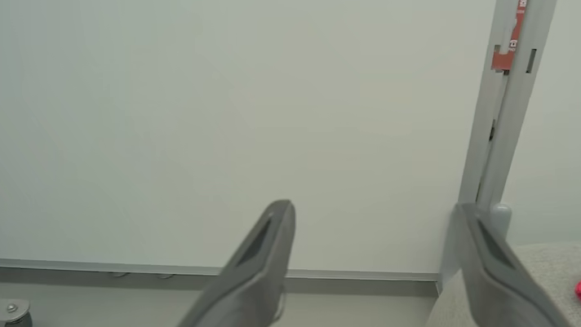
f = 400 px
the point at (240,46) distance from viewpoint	594 mm
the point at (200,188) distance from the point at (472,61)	480 mm
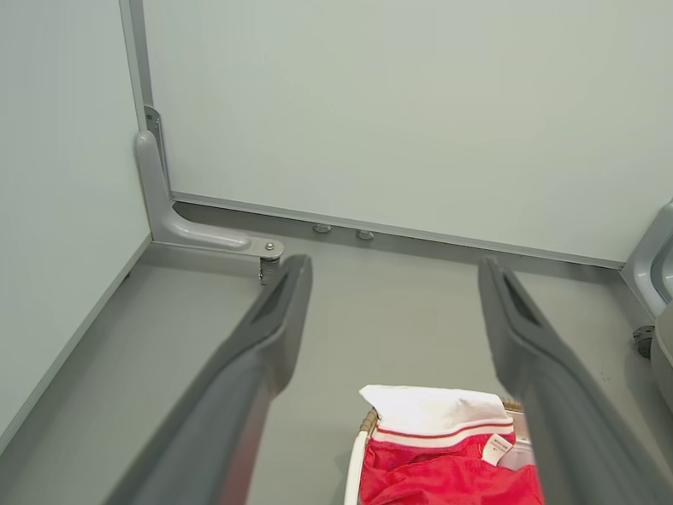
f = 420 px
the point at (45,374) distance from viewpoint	499 mm
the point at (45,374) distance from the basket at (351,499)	377 mm
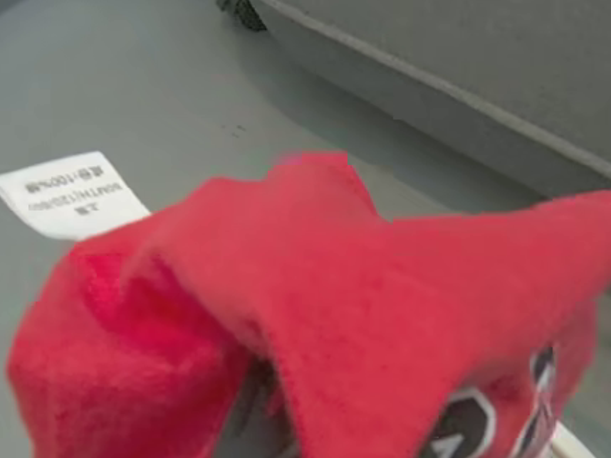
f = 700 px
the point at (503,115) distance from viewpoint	428 mm
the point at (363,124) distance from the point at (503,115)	175 mm
